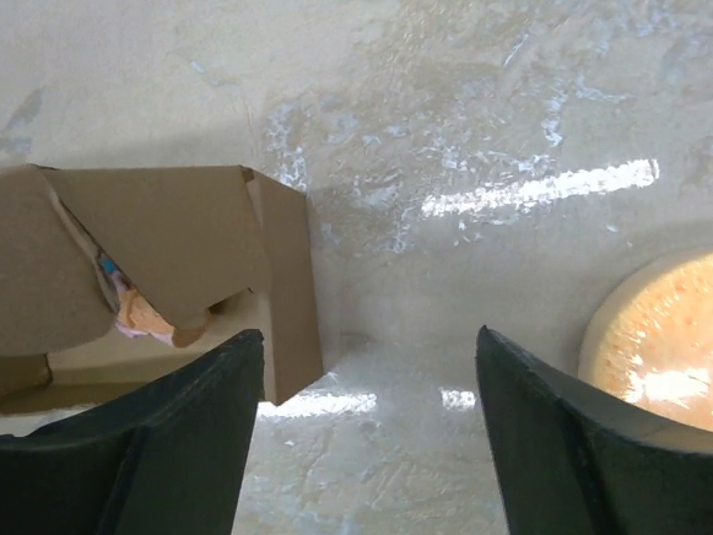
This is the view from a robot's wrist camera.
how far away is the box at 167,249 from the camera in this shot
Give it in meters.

0.138 meters.

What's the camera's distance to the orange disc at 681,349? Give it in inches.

6.0 inches.

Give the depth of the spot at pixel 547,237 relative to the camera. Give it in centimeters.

20.4 centimeters.

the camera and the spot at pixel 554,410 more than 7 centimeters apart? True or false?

True.

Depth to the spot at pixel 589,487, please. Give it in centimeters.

7.1 centimeters.

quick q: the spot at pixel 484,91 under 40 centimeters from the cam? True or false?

True.

